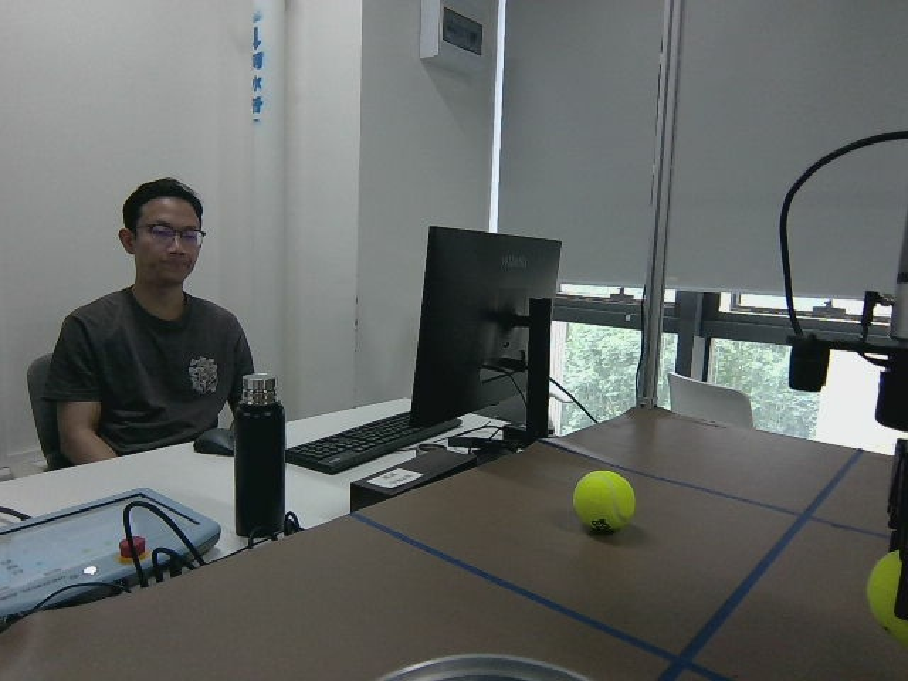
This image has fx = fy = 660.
Suppose the robot's fingers can barely span the monitor at column 484, row 283. Would they span the tennis ball at column 603, row 495?

Yes.

From the camera's view, would pushing the monitor at column 484, row 283 on its right side make it slide toward the black bottle at column 257, row 424?

Yes.

If y coordinates were measured upward from the bottom edge of the photo, which of the monitor at column 484, row 283 or the black bottle at column 257, row 424 would have the smaller y?

The black bottle.

If this image were projected onto a thin screen and watched from in front of the screen, would the black bottle at column 257, row 424 appear to the right or left of the monitor at column 484, row 283?

Left.

If they were matching objects, which would take up fewer pixels in this wrist-camera shot, the tennis ball at column 603, row 495 or the monitor at column 484, row 283?

The monitor.

To make 'the monitor at column 484, row 283 is ___ the camera than the tennis ball at column 603, row 495' false, which would you put in the blank, closer to or farther from?

Closer to.

